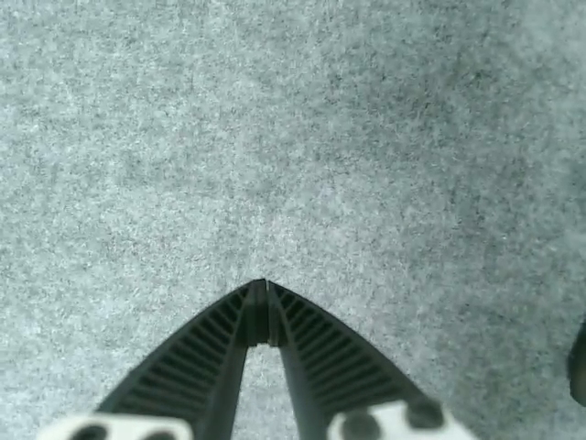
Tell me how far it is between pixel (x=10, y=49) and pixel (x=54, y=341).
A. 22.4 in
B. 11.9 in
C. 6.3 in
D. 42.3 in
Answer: C
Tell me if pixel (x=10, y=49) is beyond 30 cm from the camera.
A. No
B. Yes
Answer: A
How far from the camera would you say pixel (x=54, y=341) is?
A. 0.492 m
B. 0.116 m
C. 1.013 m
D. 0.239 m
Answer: D
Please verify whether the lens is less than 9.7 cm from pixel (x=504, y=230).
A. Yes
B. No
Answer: B
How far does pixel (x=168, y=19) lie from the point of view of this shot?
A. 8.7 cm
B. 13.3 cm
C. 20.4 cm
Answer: C
